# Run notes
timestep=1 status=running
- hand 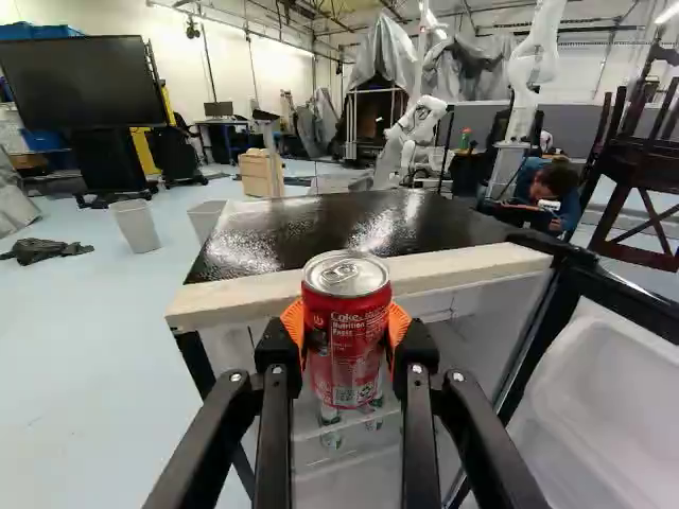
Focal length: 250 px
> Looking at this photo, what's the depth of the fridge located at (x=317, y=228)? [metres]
About 0.42 m from the camera.
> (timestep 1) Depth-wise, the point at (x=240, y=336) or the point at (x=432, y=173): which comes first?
The point at (x=240, y=336), it seems.
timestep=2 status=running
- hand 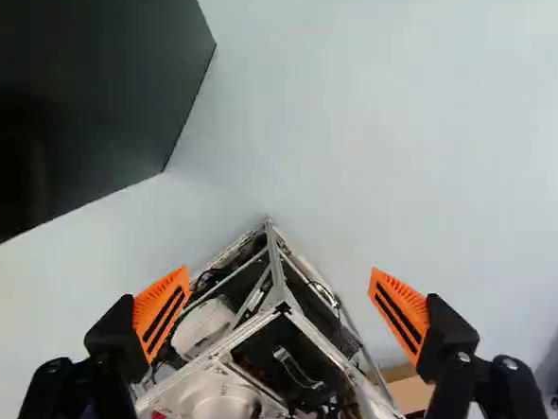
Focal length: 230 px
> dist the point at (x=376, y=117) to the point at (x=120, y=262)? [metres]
roughly 1.16 m
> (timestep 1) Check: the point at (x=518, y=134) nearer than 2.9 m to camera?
yes
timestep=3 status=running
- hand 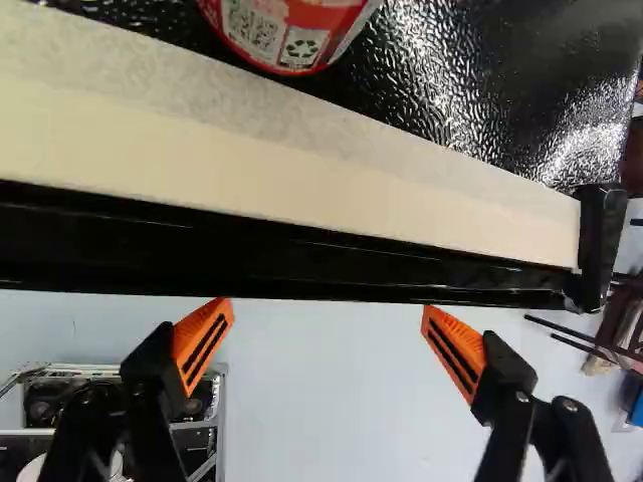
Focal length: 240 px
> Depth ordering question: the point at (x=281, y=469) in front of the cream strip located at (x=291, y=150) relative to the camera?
no
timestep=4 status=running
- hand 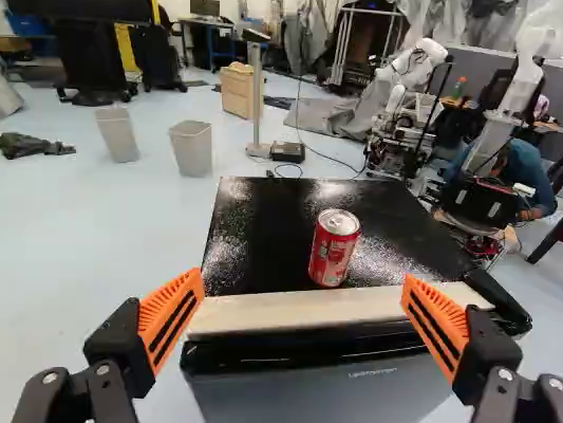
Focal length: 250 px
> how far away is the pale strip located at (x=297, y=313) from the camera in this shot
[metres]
0.33 m from the camera.
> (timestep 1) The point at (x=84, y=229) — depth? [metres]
Somewhere near 2.50 m.
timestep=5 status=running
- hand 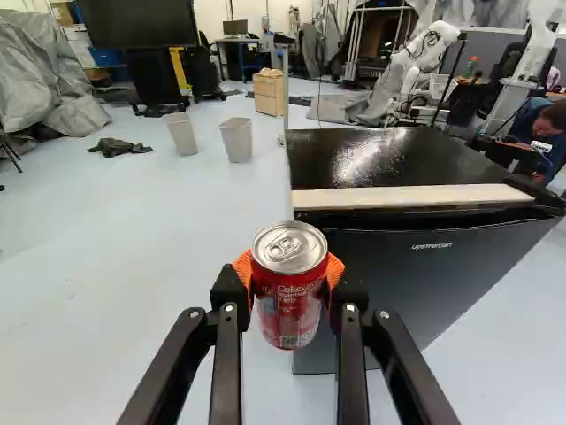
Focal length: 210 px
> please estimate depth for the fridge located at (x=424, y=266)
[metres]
Looks like 0.40 m.
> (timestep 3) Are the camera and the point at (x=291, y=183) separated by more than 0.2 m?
no
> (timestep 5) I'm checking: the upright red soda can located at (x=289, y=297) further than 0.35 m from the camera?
no
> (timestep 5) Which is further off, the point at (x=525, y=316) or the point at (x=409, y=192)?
the point at (x=525, y=316)
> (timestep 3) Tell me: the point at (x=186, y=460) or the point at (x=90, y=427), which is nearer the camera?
The point at (x=90, y=427), by the look of it.
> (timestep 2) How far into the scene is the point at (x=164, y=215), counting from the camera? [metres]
About 0.87 m.
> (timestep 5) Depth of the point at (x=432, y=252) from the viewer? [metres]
About 0.37 m from the camera.
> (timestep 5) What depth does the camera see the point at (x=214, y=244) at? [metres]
Depth: 1.33 m.
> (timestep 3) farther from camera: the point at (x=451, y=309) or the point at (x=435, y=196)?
The point at (x=451, y=309) is farther.
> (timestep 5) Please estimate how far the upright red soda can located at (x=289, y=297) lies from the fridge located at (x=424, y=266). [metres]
The distance is about 0.35 m.
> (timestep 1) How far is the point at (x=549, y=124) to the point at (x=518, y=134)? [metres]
It's about 1.96 m.
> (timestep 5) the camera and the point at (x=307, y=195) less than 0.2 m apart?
no
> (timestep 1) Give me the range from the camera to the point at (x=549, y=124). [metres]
It's roughly 2.64 m from the lens.
